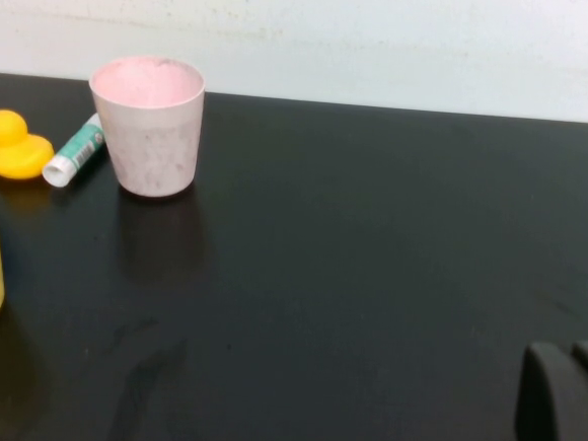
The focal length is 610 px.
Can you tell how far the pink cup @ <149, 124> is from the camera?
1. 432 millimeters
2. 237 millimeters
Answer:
1.
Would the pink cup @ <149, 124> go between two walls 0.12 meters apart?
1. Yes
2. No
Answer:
1.
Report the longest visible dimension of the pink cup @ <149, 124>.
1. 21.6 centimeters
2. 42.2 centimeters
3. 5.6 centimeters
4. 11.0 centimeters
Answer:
4.
